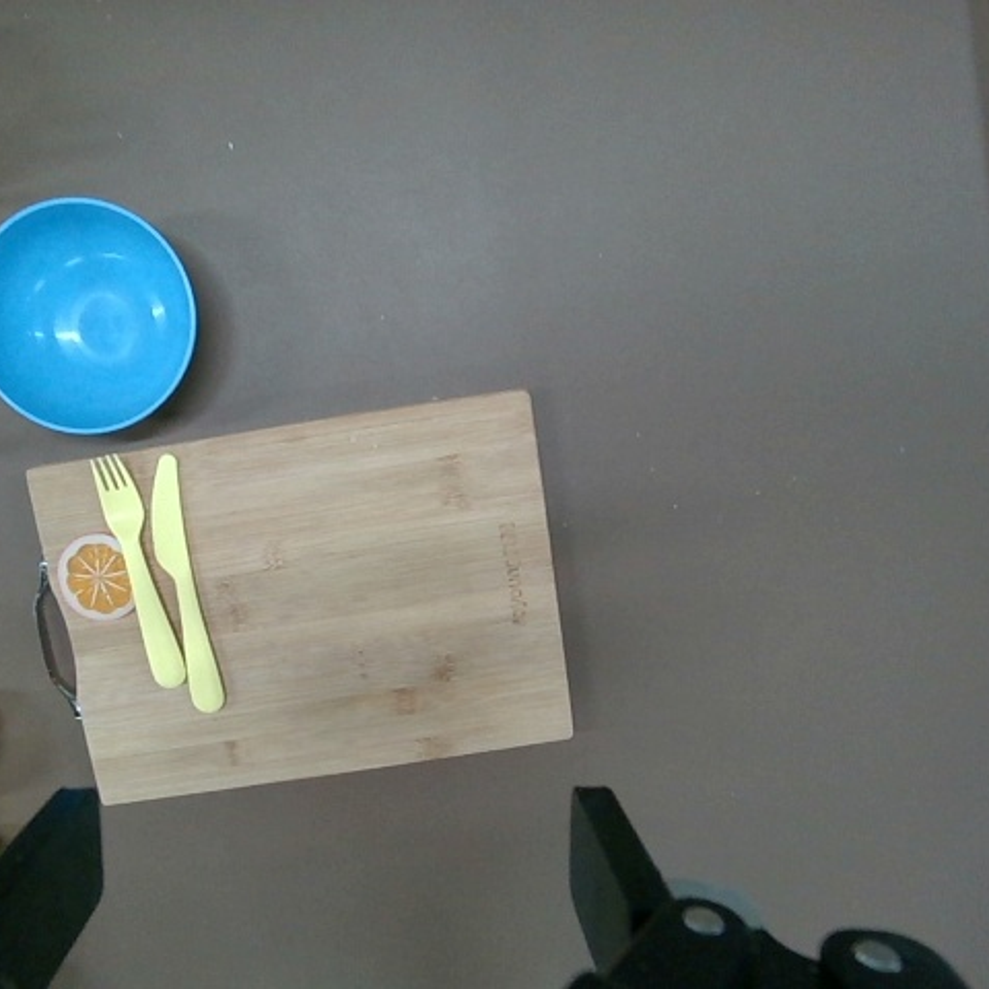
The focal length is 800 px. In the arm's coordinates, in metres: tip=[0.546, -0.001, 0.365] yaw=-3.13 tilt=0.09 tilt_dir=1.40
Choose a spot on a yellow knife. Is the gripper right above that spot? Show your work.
Yellow knife: at (167, 514)
Spot straight below the gripper: (381, 502)
Offset right in the picture ≈ -0.138 m
Offset up in the picture ≈ -0.004 m
Picture right, in the arm's axes = (cos(yaw), sin(yaw)) = (cos(-3.13), sin(-3.13)) = (-1.000, -0.012)
Picture up, in the arm's axes = (-sin(yaw), cos(yaw)) = (0.012, -1.000)
Move = offset right · picture right + offset up · picture up = -0.138 · (-1.000, -0.012) + (-0.004) · (0.012, -1.000) = (0.138, 0.006) m
New position = tip + move = (0.546, -0.001) + (0.138, 0.006) = (0.684, 0.005) m
Length of the move = √(0.138² + 0.006²) = 0.138 m
Lined up (within 0.02 m)? 0.138 ≥ 0.02, so no
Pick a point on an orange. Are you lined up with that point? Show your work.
Orange: at (95, 582)
Spot straight below the gripper: (381, 502)
Offset right in the picture ≈ -0.188 m
Offset up in the picture ≈ -0.049 m
Picture right, in the arm's axes = (cos(yaw), sin(yaw)) = (cos(-3.13), sin(-3.13)) = (-1.000, -0.012)
Picture up, in the arm's axes = (-sin(yaw), cos(yaw)) = (0.012, -1.000)
Move = offset right · picture right + offset up · picture up = -0.188 · (-1.000, -0.012) + (-0.049) · (0.012, -1.000) = (0.187, 0.051) m
New position = tip + move = (0.546, -0.001) + (0.187, 0.051) = (0.733, 0.050) m
Length of the move = √(0.187² + 0.051²) = 0.194 m
Lined up (within 0.02 m)? 0.194 ≥ 0.02, so no
